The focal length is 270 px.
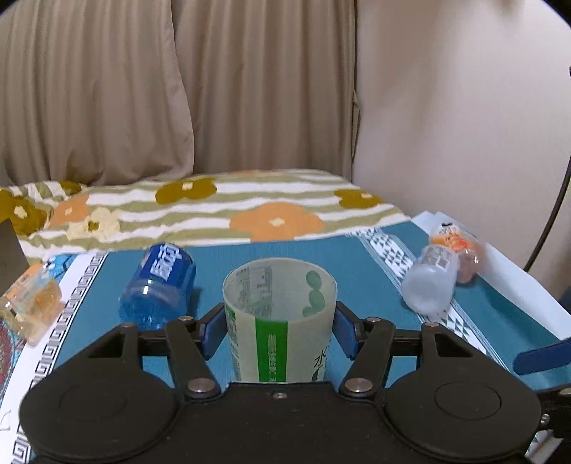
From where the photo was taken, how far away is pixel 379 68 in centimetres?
100.6

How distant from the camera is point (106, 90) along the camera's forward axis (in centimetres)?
95.5

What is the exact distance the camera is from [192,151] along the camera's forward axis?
116.0 cm

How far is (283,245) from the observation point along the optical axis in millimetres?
386

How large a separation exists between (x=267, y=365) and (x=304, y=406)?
0.222 feet

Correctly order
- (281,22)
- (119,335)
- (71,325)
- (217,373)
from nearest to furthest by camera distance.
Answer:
(119,335), (217,373), (71,325), (281,22)

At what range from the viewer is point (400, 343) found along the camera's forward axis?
93 millimetres

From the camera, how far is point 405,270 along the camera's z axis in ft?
1.100

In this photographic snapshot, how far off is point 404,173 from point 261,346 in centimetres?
114.0

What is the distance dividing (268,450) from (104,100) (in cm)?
151.9

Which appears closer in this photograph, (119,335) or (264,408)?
(264,408)

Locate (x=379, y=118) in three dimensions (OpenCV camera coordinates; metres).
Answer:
(0.482, -0.627, 1.120)

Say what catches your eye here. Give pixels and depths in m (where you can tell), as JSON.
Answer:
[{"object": "blue cup", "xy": [159, 286], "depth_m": 0.210}, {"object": "flowered blanket", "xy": [214, 207], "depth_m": 0.921}, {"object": "yellowish cup", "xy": [29, 300]}, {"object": "orange cup", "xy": [460, 252], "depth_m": 0.283}, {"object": "frosted white cup", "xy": [432, 282], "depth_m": 0.237}]

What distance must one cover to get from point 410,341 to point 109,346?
0.377ft

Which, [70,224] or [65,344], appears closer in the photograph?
[65,344]

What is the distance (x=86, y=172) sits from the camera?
3.968ft

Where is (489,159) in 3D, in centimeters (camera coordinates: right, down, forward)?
(65.6, -27.7, 60.8)

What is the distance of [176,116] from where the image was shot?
1059 mm
